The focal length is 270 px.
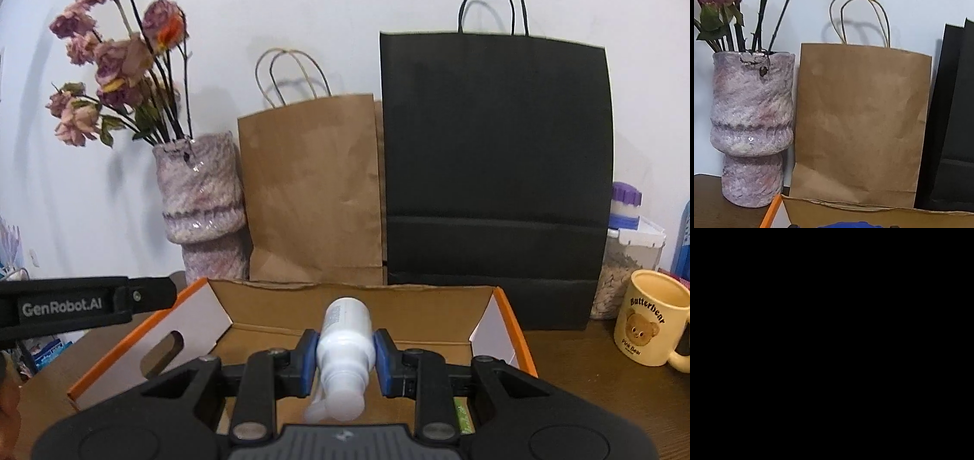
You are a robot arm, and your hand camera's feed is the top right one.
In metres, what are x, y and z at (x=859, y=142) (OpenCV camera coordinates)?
(0.038, 0.043, 0.406)

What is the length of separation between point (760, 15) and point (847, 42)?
175 millimetres

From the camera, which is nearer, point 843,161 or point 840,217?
point 840,217

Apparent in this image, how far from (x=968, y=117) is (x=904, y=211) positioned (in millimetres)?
160

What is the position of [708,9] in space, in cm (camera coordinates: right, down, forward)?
(-18.3, -16.1, 34.4)

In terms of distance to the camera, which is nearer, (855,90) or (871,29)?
(855,90)

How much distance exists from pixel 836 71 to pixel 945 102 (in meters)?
0.17

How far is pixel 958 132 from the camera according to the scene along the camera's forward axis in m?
0.35

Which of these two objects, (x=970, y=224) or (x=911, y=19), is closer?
(x=970, y=224)

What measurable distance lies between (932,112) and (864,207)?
0.20 m

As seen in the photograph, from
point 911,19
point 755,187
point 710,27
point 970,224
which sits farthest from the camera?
point 911,19

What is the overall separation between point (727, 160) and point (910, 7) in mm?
396

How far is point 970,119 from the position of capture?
0.34 m

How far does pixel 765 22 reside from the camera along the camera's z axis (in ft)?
1.50

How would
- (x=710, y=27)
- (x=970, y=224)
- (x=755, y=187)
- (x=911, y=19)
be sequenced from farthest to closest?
(x=911, y=19)
(x=755, y=187)
(x=710, y=27)
(x=970, y=224)

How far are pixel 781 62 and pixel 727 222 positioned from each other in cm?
24.7

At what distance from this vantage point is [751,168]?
0.39 m

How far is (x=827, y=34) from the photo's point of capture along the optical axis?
0.45 m

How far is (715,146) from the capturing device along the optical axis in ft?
1.23

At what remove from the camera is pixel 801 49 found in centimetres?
42.6

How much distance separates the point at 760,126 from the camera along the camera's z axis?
365 mm

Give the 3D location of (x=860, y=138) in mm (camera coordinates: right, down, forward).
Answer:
(41, 37, 406)

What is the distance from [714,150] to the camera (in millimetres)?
516
